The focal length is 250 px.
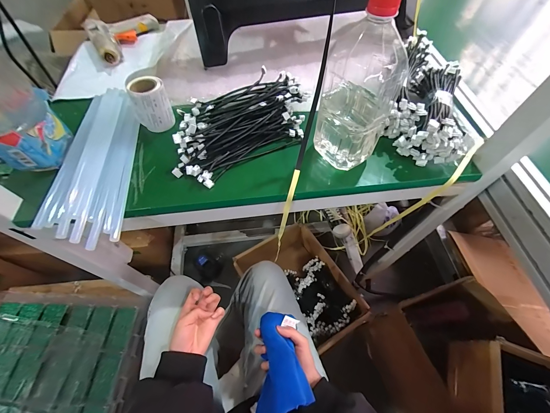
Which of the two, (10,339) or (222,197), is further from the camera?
(10,339)

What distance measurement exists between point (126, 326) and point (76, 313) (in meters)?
0.160

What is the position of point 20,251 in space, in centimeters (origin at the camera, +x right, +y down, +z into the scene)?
(-95.1, 16.9, 92.8)

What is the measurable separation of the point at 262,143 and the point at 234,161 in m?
0.062

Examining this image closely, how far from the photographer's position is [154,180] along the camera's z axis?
39.8cm

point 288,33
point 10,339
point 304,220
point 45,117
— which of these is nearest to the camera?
point 45,117

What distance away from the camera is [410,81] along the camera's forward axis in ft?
1.578

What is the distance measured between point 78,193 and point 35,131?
0.368 ft

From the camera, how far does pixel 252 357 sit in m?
0.474

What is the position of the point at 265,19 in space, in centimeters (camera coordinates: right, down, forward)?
(-1.9, -37.7, 50.0)

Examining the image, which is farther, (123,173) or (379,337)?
(379,337)

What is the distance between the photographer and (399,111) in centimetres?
40.4

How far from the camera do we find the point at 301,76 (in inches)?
19.76

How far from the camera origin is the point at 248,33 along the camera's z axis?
2.003 ft

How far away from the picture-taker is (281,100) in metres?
0.442

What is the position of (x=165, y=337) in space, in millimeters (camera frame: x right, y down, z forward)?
(-197, 234, 444)

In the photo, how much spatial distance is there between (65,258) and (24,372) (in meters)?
0.444

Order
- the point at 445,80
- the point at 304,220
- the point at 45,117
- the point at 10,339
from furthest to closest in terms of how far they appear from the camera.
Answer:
the point at 304,220, the point at 10,339, the point at 445,80, the point at 45,117

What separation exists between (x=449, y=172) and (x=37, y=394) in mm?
1062

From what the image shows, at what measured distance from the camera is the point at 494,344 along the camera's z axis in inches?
19.20

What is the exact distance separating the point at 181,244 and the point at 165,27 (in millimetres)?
778

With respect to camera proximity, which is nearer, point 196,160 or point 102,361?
point 196,160

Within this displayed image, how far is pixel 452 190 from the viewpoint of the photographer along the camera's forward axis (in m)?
0.435
